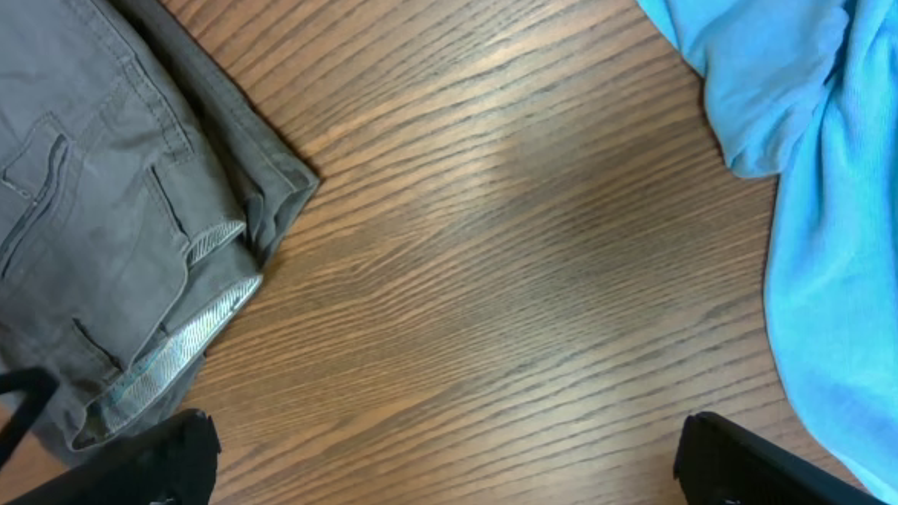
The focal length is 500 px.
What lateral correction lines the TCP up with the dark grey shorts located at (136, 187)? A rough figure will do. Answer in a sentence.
It comes to 187 millimetres to the left.
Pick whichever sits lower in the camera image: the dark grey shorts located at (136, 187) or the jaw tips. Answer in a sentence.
In the camera image, the jaw tips appear lower than the dark grey shorts located at (136, 187).
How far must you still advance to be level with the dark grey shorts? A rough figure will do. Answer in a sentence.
It's 212 millimetres.
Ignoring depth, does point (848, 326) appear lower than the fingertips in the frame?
No.
